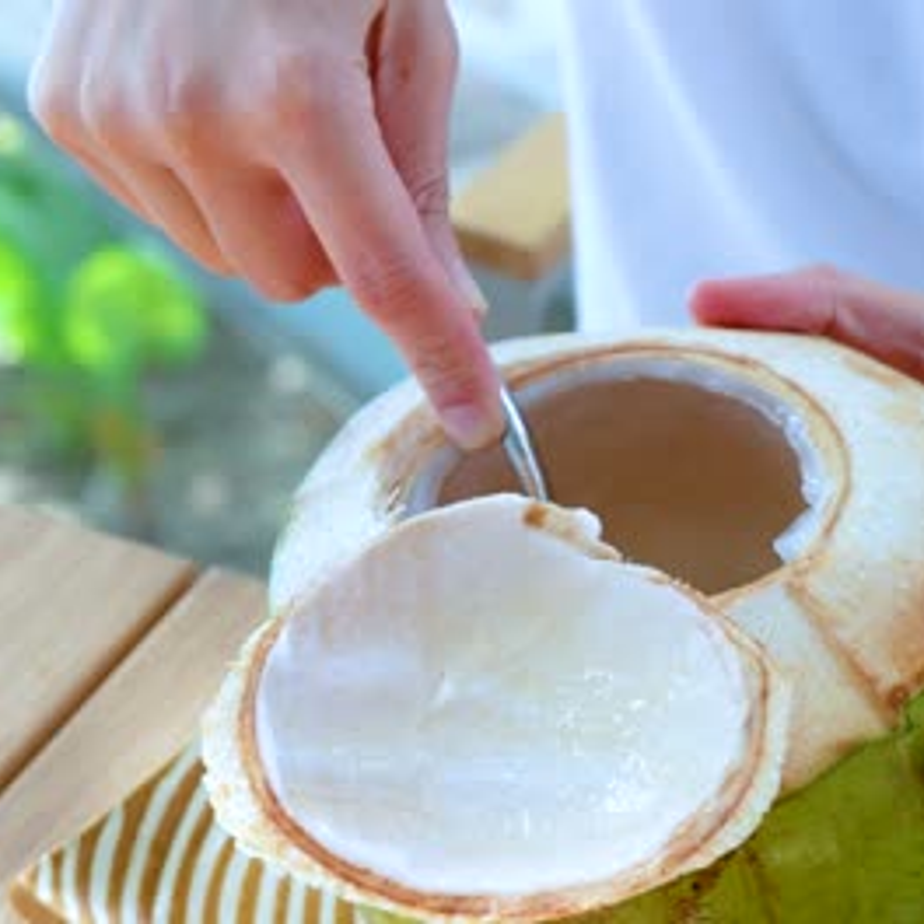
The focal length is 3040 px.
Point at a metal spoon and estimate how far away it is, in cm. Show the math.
Pixel: (523, 449)
Endpoints: (502, 383), (537, 498)
Size in the image = sqrt((537 - 502)^2 + (498 - 383)^2) = 120 px
Physical size ≈ 2.6 cm
Depth = focal length * physical size / size in the image = 3040 * 2.6 / 120 = 65.9 cm
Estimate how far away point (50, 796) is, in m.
0.727
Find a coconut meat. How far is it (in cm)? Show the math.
Pixel: (498, 705)
Endpoints: (257, 712), (754, 705)
Size in the image = sqrt((754 - 257)^2 + (712 - 705)^2) = 497 px
Physical size ≈ 9.4 cm
Depth = focal length * physical size / size in the image = 3040 * 9.4 / 497 = 57.5 cm
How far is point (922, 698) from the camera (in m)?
0.612
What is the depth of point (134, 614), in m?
0.775
